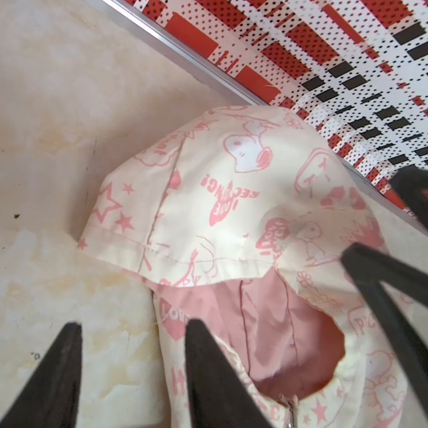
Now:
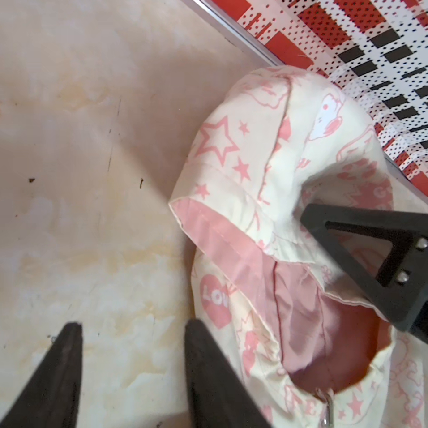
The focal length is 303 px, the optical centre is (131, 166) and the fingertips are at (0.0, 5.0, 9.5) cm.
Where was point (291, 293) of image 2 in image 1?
[258, 306]
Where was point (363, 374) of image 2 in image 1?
[327, 382]
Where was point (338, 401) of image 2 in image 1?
[302, 406]
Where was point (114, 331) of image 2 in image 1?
[92, 347]
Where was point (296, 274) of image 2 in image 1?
[264, 288]
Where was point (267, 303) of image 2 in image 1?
[233, 318]
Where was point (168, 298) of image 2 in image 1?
[141, 316]
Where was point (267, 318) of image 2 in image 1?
[228, 333]
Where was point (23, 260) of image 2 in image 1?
[10, 287]
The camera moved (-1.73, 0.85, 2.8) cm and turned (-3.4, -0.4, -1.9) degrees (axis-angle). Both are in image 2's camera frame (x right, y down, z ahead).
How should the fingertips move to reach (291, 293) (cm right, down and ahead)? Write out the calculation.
In image 1: (258, 306)
Lens distortion: small
Without the rotation = (258, 306) rotated by (3.4, 0.4, 1.9) degrees = (253, 289)
Disparity in x = 253 - 291 = -38 px
Pixels from centre = 253 - 131 = 122 px
Depth = (focal length × move right - pixels from centre × move ahead) / disparity = (303 × (-1.73) - 122 × 2.8) / (-38) = (-524.19 - 341.6) / (-38) = -865.79 / (-38) = 22.8 cm
Right of the camera ≈ 12.1 cm
Down from the camera ≈ 9.0 cm
From the fingertips = (right, down, depth) - fingertips = (12.1, 9.0, 22.8) - (0.0, 5.0, 9.5) = (12.1, 4.0, 13.3) cm
Between the fingers? no
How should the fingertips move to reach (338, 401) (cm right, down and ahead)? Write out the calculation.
In image 1: (302, 406)
Lens distortion: small
Without the rotation = (302, 406) rotated by (3.4, 0.4, 1.9) degrees = (290, 384)
Disparity in x = 290 - 338 = -48 px
Pixels from centre = 290 - 131 = 159 px
Depth = (focal length × move right - pixels from centre × move ahead) / disparity = (303 × (-1.73) - 159 × 2.8) / (-48) = (-524.19 - 445.2) / (-48) = -969.39 / (-48) = 20.2 cm
Right of the camera ≈ 13.8 cm
Down from the camera ≈ 14.8 cm
From the fingertips = (right, down, depth) - fingertips = (13.8, 14.8, 20.2) - (0.0, 5.0, 9.5) = (13.8, 9.8, 10.7) cm
Between the fingers? no
